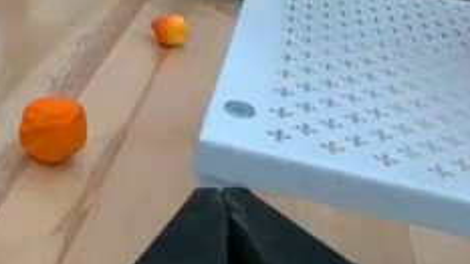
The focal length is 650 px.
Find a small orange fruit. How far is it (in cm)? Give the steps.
Pixel: (55, 121)
Edges: (52, 97), (52, 164)
Span in pixels = 164 − 97 = 67 px
Physical span ≈ 4.1 cm
Distance from the camera = focal length × physical span ÷ span in pixels = 650 × 4.1 ÷ 67 = 39.8 cm
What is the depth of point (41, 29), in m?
0.60
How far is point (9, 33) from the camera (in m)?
0.58
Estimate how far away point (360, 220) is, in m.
0.40
